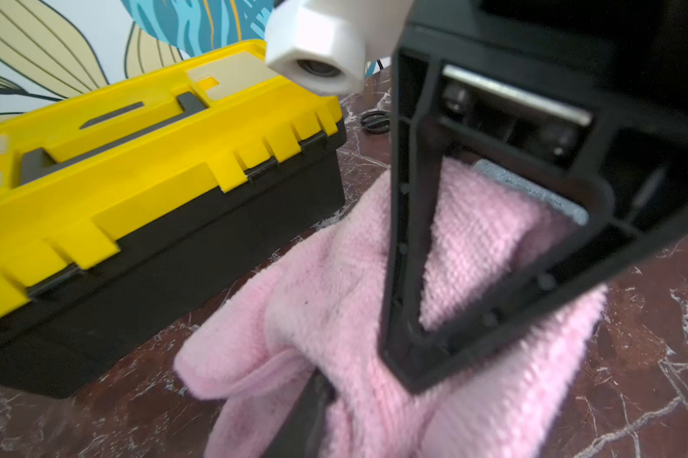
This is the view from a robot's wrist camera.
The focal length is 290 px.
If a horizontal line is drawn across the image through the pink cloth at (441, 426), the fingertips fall above it.
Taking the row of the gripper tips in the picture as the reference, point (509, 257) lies above it.
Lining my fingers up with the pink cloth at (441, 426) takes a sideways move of 1.3 cm right.
